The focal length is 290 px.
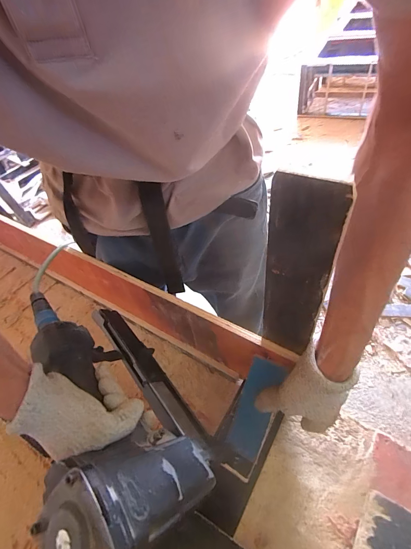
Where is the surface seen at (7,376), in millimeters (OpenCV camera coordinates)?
(-184, 94, 268)

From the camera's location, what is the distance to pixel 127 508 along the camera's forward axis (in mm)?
212

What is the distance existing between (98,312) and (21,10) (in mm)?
422

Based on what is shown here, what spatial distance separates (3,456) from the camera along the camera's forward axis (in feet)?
1.546

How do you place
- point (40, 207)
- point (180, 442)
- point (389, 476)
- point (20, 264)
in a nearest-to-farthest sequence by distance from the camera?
point (180, 442), point (389, 476), point (20, 264), point (40, 207)

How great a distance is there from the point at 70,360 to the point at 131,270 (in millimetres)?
237

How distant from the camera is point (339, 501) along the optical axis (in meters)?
0.396

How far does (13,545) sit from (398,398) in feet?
3.905

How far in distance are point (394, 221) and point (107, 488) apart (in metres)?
0.314

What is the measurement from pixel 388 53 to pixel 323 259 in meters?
0.159

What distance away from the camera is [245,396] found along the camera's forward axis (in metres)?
0.410

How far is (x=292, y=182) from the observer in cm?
21.5

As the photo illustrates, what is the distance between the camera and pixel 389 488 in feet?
1.314

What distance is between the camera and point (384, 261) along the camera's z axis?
26.5 centimetres

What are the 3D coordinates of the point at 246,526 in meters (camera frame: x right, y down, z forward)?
(0.054, 0.332, 0.381)

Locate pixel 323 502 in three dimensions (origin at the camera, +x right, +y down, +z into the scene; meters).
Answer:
(0.161, 0.312, 0.396)

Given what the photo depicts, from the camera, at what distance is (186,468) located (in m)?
0.282

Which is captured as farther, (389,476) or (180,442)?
(389,476)

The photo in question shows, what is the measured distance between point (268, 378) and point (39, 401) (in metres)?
0.277

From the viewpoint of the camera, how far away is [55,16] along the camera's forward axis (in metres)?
0.148

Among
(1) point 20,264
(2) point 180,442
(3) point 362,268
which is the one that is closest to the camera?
(3) point 362,268

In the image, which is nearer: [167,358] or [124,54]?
[124,54]

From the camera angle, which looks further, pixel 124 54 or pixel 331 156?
pixel 331 156
